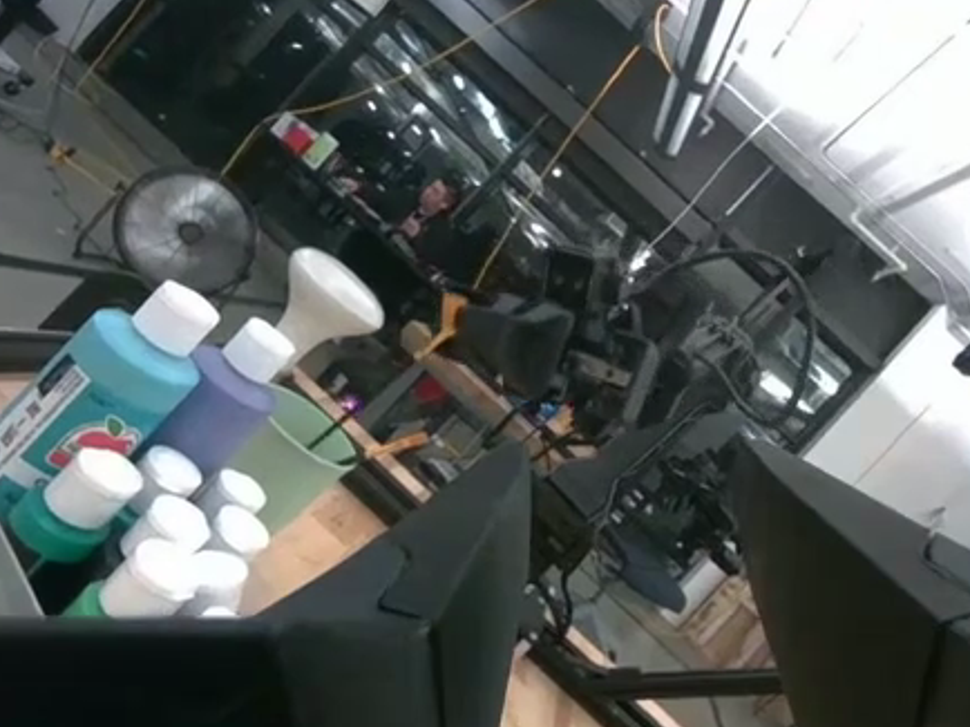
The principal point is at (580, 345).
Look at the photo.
[request] Estimate the camera-relative 3D coordinates of the bottle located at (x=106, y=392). Units: centimetres. Axes: x right, y down, z forward.
[reply] (-19.2, 1.9, 29.2)
